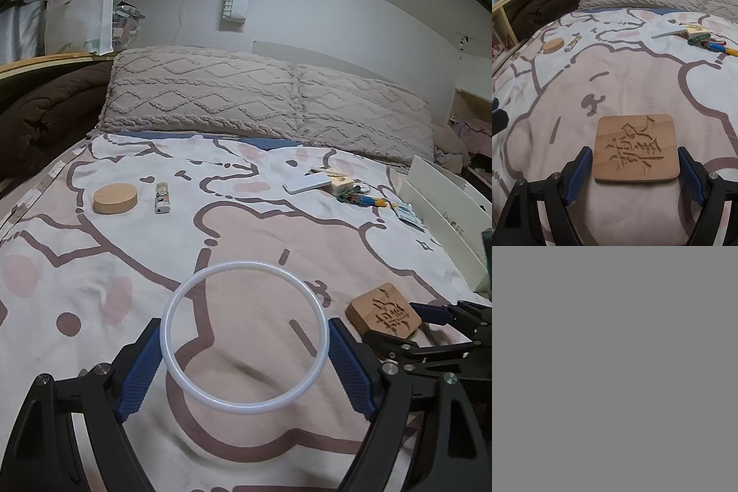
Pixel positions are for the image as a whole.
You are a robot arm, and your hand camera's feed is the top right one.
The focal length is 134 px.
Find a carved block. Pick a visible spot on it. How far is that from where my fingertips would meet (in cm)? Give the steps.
Where the fingertips would meet: at (636, 150), depth ≈ 12.9 cm
Carved block: at (636, 149), depth ≈ 10.2 cm
Ahead = object depth - fingertip depth = 10.2 - 12.9 = -2.7 cm
Right of the fingertips ≈ 0.0 cm
Down from the fingertips ≈ -0.9 cm
Total distance = √(ahead² + right² + down²) = √((-2.7)² + 0.0² + (-0.9)²) = 2.8 cm
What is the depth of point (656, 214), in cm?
8.6
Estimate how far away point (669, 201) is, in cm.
9.1
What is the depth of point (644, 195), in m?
0.097
